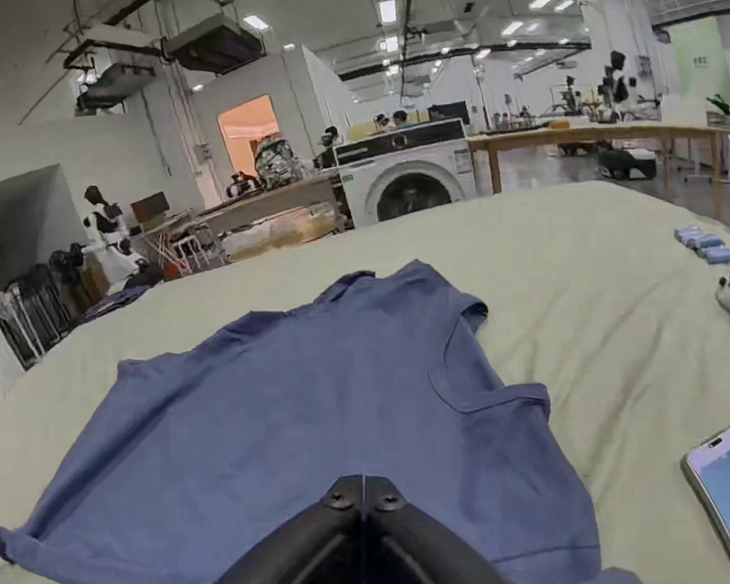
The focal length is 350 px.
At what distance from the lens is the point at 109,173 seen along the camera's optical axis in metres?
4.50

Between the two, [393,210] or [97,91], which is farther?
[97,91]

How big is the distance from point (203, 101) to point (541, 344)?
7394mm

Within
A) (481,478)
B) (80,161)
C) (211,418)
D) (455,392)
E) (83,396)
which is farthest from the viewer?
(80,161)

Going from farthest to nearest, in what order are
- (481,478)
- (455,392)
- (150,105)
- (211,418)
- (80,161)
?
(150,105) > (80,161) > (211,418) > (455,392) > (481,478)

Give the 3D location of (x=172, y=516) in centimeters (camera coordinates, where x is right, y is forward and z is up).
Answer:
(-19.3, 26.0, -21.8)

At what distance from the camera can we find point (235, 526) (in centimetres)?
24.1

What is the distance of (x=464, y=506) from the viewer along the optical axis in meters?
0.21

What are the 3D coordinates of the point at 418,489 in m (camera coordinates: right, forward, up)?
(0.043, 0.238, -0.153)

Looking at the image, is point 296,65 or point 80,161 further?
point 296,65

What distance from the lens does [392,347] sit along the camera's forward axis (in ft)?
1.41

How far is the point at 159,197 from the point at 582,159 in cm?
732.2

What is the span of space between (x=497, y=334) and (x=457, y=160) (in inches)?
49.68

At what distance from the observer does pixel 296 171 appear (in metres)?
1.77

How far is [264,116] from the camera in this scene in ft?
19.84

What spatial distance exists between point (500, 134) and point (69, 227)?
569.6 centimetres

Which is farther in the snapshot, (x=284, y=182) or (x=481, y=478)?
(x=284, y=182)

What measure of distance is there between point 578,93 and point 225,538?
728.2 cm

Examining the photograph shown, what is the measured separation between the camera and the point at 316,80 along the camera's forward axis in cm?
584.1

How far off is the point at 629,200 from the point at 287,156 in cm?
156.4

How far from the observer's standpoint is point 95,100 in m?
4.17

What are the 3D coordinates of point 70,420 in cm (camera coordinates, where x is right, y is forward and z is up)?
(-56.6, 47.1, -22.9)

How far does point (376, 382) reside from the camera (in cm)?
37.3
